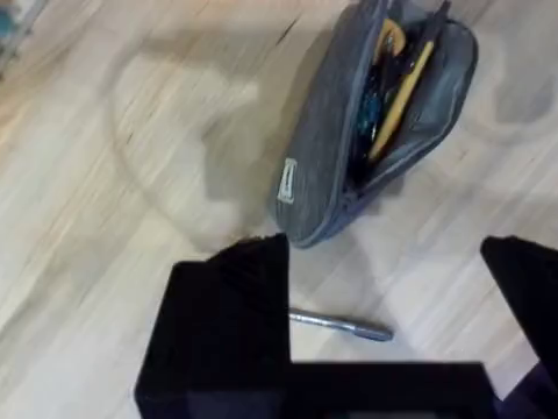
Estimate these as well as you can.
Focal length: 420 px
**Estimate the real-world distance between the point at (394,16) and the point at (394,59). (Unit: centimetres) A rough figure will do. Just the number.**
4

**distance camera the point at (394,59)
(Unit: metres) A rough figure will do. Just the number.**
0.37

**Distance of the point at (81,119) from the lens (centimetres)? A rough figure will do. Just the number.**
39

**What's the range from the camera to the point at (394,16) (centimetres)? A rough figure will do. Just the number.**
36

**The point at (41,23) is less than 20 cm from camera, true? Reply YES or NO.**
NO

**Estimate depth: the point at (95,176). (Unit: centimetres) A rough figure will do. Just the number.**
40

